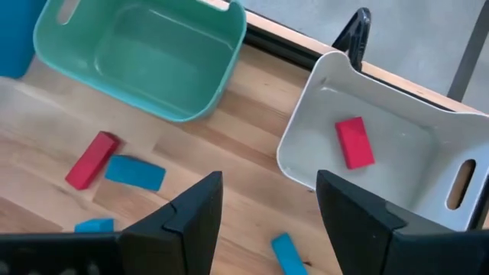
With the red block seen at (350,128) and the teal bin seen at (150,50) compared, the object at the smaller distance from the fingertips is the red block.
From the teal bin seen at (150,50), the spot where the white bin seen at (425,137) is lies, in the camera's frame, 0.364 m to the right, 0.120 m down and 0.016 m back.
